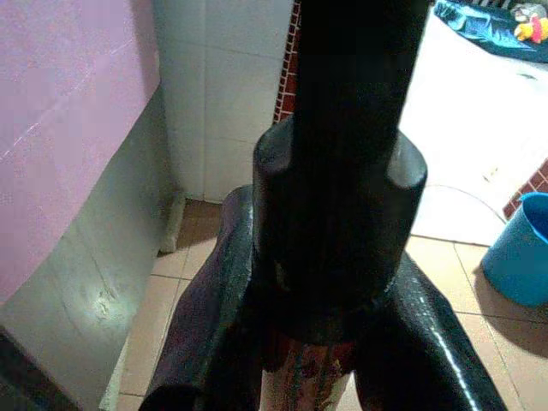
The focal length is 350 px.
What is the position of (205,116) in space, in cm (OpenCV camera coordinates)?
(-18.2, -22.1, 88.9)

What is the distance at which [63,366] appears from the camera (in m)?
0.48

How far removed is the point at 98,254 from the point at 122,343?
250mm

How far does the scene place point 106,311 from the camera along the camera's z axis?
601 millimetres

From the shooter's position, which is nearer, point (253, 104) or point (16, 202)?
point (16, 202)

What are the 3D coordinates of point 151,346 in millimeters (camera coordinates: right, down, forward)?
(-281, 317, 782)

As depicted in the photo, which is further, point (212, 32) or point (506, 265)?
point (506, 265)

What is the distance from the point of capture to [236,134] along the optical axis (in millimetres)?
921

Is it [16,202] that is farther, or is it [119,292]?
[119,292]

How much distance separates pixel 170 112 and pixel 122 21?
39.3cm

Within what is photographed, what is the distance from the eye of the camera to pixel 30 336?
0.39 meters

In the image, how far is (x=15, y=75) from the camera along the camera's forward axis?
0.30 m

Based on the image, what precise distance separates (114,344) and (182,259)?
0.31 m

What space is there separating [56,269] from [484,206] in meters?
1.34

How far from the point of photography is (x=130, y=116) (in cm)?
56.0

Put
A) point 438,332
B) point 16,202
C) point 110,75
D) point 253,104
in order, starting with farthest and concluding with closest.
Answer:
point 253,104 → point 110,75 → point 16,202 → point 438,332

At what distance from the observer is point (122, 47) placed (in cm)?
50.5

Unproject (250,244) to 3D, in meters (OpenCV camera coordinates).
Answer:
(-0.005, 0.008, 0.070)

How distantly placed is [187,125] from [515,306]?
3.422ft

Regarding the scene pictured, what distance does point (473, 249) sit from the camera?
3.712 feet

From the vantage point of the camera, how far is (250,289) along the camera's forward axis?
0.204 feet

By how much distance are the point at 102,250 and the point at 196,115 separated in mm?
455

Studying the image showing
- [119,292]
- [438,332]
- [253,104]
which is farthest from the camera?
[253,104]
